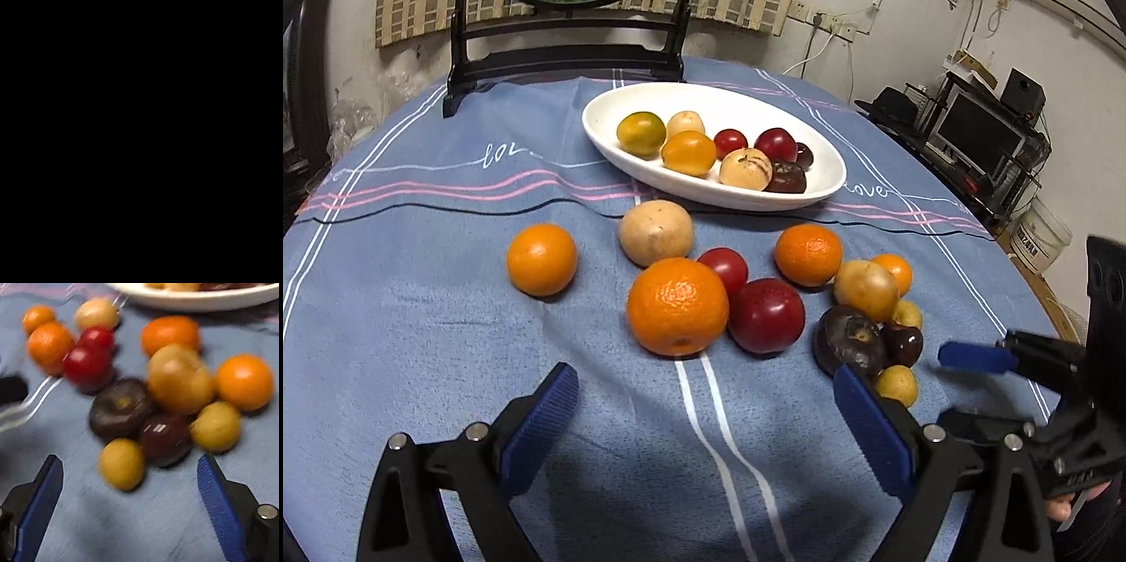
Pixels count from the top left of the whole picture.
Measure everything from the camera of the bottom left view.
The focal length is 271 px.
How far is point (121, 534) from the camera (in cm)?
12.6
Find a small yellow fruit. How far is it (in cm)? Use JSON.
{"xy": [123, 464], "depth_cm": 13.8}
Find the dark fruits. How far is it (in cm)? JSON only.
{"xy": [121, 407], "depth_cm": 16.4}
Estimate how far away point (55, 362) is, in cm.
21.7
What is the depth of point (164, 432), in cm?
13.8
